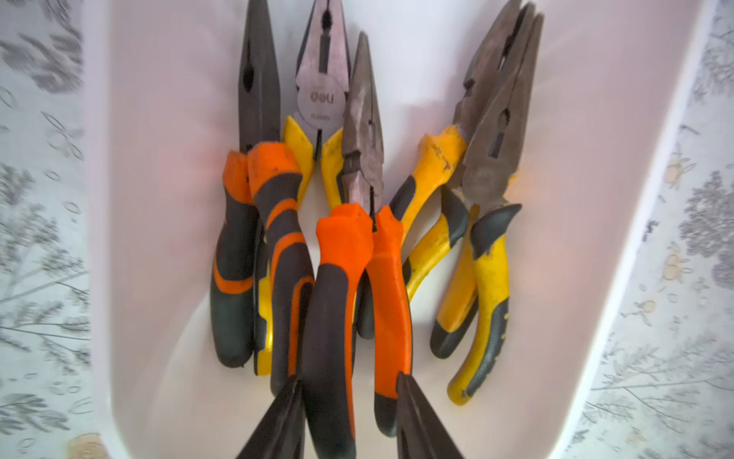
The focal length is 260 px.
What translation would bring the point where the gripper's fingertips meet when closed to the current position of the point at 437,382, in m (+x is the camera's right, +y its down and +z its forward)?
(0.046, 0.028, 0.054)

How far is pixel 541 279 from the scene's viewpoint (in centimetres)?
11.0

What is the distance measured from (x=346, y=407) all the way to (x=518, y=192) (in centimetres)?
11.7

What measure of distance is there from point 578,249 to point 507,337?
1.81 inches

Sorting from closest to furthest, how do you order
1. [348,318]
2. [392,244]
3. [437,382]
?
1. [348,318]
2. [392,244]
3. [437,382]

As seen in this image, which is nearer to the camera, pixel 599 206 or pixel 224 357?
pixel 599 206

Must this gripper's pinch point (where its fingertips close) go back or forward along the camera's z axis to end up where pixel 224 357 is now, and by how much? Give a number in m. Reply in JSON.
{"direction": "forward", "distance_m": 0.025}

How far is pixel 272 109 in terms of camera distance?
0.347 ft

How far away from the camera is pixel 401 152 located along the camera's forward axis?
0.131m

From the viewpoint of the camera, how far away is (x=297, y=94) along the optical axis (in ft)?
0.399

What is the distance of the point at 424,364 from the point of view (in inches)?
6.13

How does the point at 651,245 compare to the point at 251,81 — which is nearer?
the point at 251,81

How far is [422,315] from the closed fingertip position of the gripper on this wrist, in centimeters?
6.7

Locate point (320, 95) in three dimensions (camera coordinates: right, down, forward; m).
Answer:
(-0.017, -0.058, 0.112)

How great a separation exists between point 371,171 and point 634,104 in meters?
0.096

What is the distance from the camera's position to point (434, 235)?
0.403 ft

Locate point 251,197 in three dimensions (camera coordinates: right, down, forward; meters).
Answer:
(-0.045, -0.016, 0.109)

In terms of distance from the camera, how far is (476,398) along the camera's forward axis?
12.5 centimetres

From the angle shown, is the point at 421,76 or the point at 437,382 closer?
the point at 421,76

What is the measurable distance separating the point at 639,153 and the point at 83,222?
0.766ft

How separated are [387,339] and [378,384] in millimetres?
19

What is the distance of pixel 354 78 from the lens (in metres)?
0.110

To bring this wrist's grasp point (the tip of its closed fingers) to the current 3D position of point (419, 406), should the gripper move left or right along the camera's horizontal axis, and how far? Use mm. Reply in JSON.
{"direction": "right", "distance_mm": 18}

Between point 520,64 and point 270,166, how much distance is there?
11.2cm

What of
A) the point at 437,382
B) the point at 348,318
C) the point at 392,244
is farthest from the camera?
the point at 437,382

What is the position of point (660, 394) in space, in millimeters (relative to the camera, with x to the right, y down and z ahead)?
(212, 103, 180)

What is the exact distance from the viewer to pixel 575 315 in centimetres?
9.7
